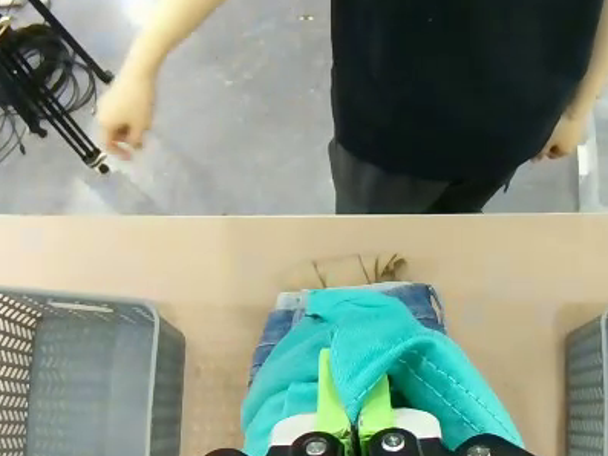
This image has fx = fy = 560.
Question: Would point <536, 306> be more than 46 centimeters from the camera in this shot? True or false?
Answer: True

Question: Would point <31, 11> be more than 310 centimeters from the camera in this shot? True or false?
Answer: False

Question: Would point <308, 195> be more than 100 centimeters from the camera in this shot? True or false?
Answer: True

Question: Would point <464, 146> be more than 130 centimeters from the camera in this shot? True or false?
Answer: False

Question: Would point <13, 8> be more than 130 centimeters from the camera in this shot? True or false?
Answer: True

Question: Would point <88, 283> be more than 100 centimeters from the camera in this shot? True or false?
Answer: False

